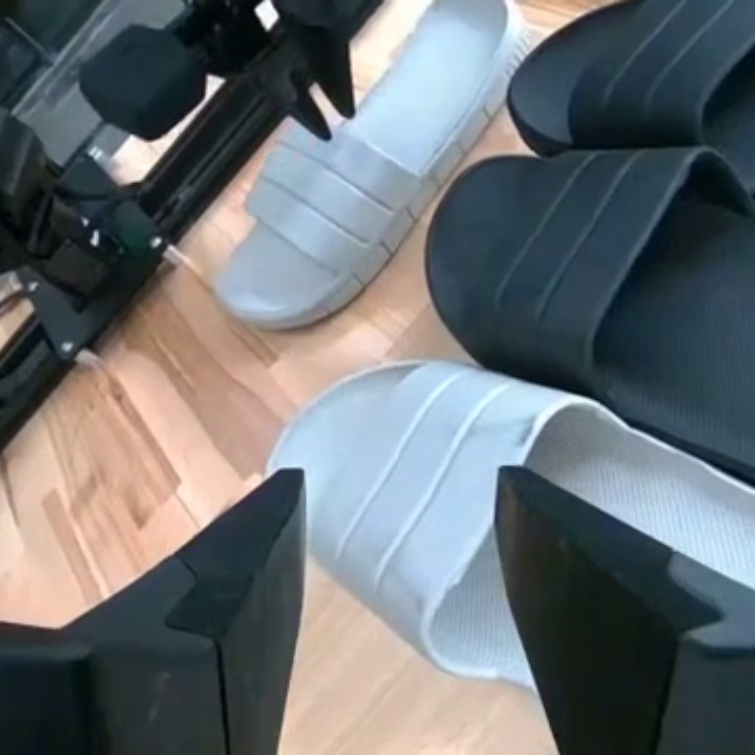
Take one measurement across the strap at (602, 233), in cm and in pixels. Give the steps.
True span ≈ 8.5 cm
Edges: (504, 349), (674, 150)
Span in pixels = √((674 − 504)² + (349 − 150)²) = 262 px
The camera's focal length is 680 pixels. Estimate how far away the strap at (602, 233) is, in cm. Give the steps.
Distance = focal length × true span ÷ span in pixels = 680 × 8.5 ÷ 262 = 22.1 cm
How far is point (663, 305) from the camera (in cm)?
24.2
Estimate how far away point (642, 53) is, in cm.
25.2
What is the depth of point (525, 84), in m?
0.316
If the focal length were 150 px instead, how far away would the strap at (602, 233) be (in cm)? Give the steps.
Distance = focal length × true span ÷ span in pixels = 150 × 8.5 ÷ 262 = 4.9 cm
